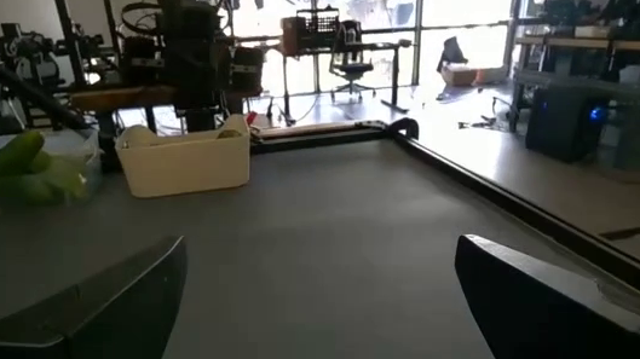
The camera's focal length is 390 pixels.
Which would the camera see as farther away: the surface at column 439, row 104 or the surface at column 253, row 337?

surface at column 439, row 104

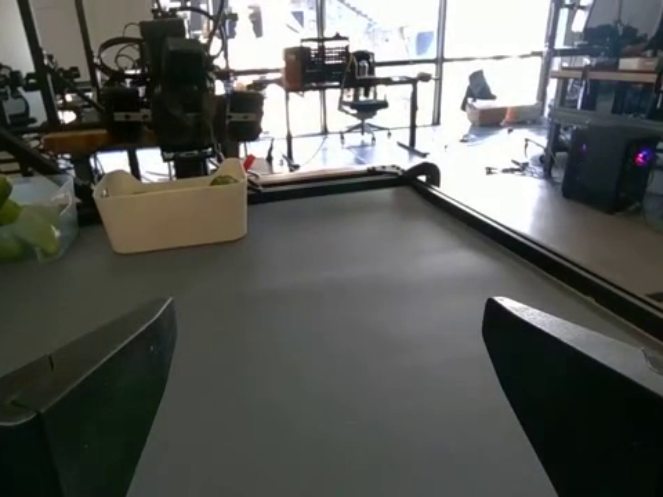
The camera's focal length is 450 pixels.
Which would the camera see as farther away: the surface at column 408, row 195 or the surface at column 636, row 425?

surface at column 408, row 195

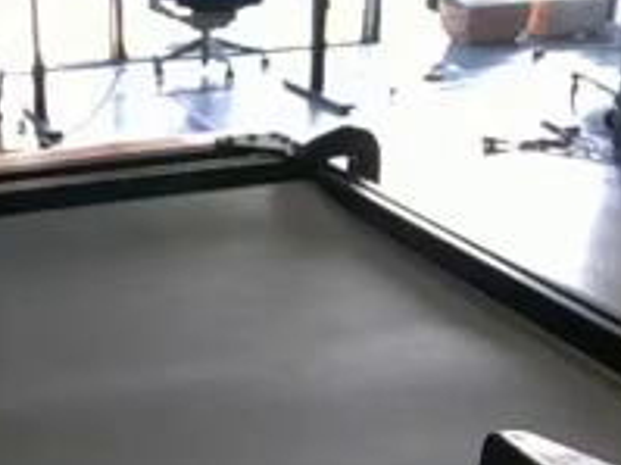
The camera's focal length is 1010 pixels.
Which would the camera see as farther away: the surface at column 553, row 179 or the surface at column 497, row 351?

surface at column 553, row 179

